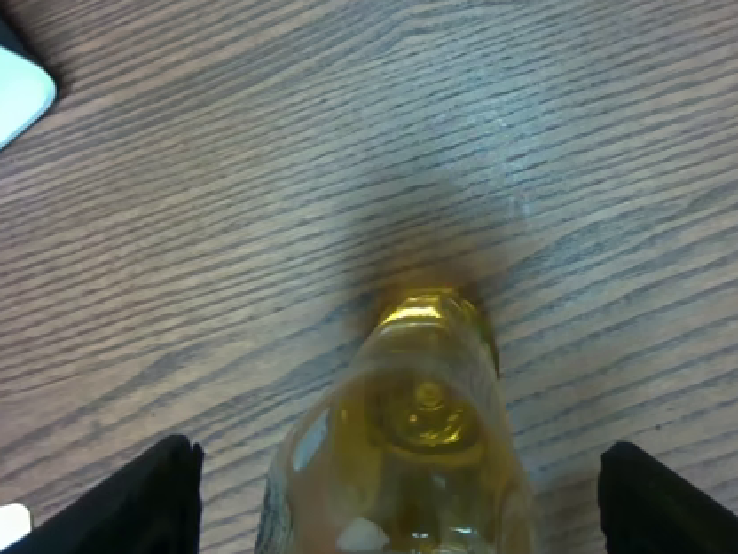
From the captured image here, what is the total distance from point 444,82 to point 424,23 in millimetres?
21

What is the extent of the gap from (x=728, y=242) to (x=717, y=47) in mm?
66

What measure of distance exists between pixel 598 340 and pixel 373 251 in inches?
3.37

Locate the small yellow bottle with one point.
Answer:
[419, 407]

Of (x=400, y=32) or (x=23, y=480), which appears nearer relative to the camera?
(x=400, y=32)

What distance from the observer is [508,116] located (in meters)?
0.195

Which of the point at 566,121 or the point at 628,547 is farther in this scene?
the point at 566,121

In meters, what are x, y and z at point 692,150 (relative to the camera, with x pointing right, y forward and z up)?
(0.111, 0.186, 0.043)

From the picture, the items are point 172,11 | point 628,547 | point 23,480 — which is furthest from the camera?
point 23,480

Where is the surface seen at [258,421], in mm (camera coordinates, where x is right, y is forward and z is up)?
(-41, 220, -54)

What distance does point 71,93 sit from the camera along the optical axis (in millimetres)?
219

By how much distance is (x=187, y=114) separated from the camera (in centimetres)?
21.3

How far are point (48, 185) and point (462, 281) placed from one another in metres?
0.159

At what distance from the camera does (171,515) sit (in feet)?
0.259

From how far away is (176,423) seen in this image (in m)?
0.226

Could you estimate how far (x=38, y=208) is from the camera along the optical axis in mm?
226

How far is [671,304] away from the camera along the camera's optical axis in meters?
0.192

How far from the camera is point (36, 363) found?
23.2 centimetres
